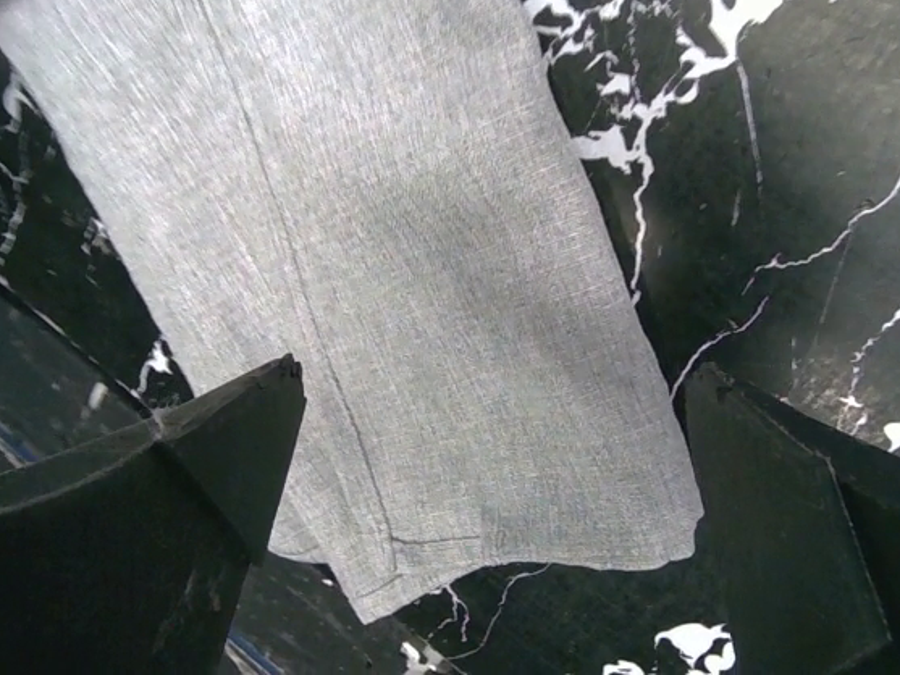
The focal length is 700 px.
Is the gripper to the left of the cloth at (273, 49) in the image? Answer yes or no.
no

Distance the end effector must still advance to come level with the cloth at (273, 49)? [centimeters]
10.9cm in the pointing direction.

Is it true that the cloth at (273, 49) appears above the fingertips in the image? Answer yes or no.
Yes.

